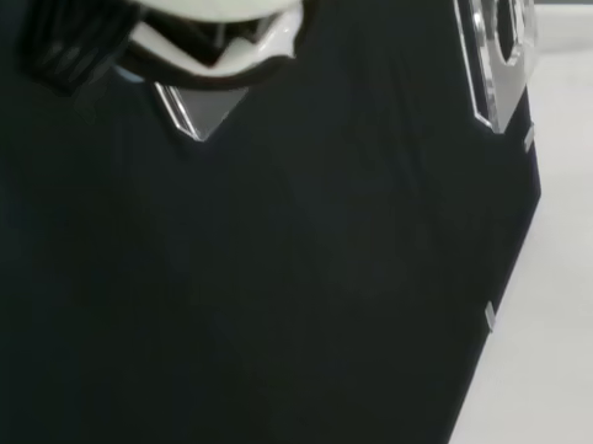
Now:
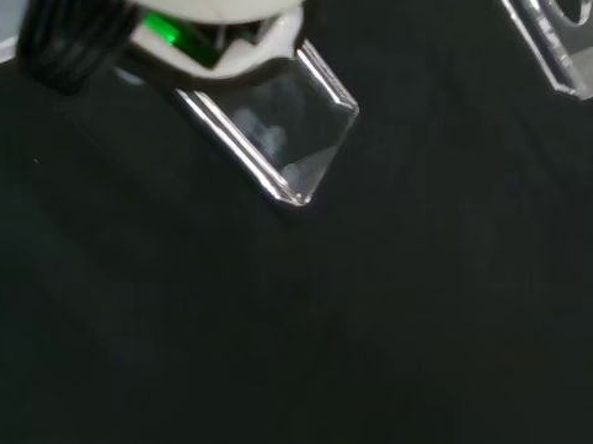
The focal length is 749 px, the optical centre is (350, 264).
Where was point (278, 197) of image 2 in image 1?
[178, 126]
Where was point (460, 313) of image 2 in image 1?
[310, 272]
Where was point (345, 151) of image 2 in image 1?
[249, 94]
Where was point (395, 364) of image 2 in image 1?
[244, 308]
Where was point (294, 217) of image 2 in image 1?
[190, 148]
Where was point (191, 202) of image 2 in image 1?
[96, 107]
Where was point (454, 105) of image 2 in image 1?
[353, 75]
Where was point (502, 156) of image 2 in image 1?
[380, 135]
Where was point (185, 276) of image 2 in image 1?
[73, 181]
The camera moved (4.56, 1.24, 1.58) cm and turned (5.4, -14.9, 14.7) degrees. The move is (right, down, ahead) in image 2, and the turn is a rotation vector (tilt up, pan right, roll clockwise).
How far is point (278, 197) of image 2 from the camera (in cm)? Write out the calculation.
In image 1: (178, 126)
Lens distortion: small
Corrected for the turn = (178, 126) rotated by (-5.4, 14.9, -14.7) degrees = (355, 222)
Shift in x = 355 − 278 = 77 px
Pixels from centre = 355 − 350 = 5 px
Depth = (focal length × move right − pixels from centre × move ahead) ÷ shift = (749 × 4.56 − 5 × 1.58) ÷ 77 = (3415.44 − 7.9) ÷ 77 = 3407.54 ÷ 77 = 44.3 cm
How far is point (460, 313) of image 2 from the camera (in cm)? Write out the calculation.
In image 1: (310, 272)
Lens distortion: small
Corrected for the turn = (310, 272) rotated by (-5.4, 14.9, -14.7) degrees = (518, 328)
Shift in x = 518 − 460 = 58 px
Pixels from centre = 518 − 350 = 168 px
Depth = (focal length × move right − pixels from centre × move ahead) ÷ shift = (749 × 4.56 − 168 × 1.58) ÷ 58 = (3415.44 − 265.44) ÷ 58 = 3150 ÷ 58 = 54.3 cm
